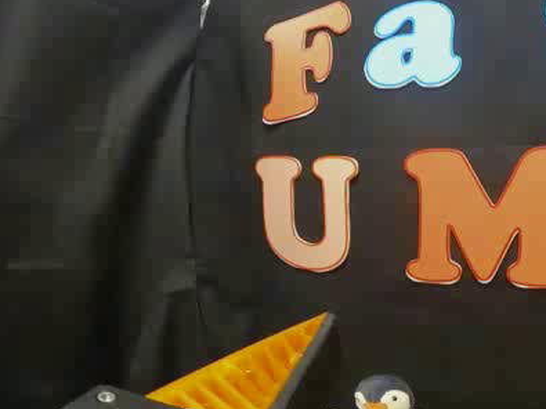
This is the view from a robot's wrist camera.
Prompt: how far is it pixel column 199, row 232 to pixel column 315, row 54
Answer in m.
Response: It's about 0.672 m.

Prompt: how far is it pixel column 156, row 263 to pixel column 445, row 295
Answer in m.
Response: It's about 0.801 m.

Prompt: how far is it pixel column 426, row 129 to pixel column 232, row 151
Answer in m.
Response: It's about 0.596 m.

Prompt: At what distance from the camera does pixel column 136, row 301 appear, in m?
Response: Around 1.241 m.

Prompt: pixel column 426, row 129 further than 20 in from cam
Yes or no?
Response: yes

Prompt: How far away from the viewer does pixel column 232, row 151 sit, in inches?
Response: The camera is 51.4 in from pixel column 232, row 151.

